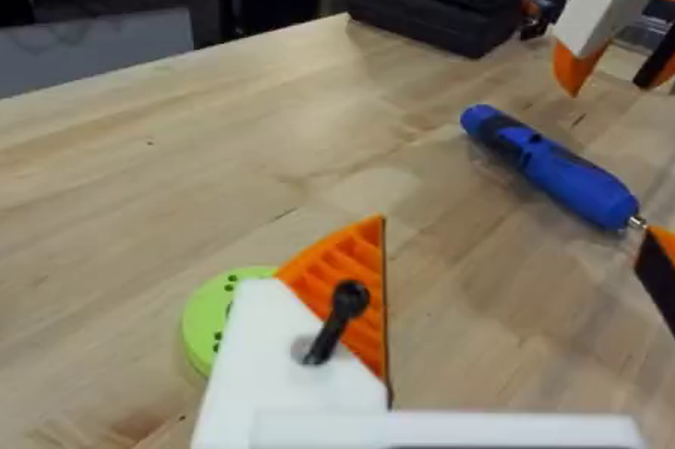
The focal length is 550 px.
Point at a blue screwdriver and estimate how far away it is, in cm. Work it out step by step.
Pixel: (584, 188)
Edge pixels: (540, 190), (567, 149)
Apparent size = sqrt((567 - 540)^2 + (190 - 149)^2) = 49 px
Actual size ≈ 4.5 cm
Depth = focal length * actual size / apparent size = 550 * 4.5 / 49 = 50.5 cm
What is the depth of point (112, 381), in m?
0.314
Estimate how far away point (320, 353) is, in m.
0.148
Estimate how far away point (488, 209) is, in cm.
50.1
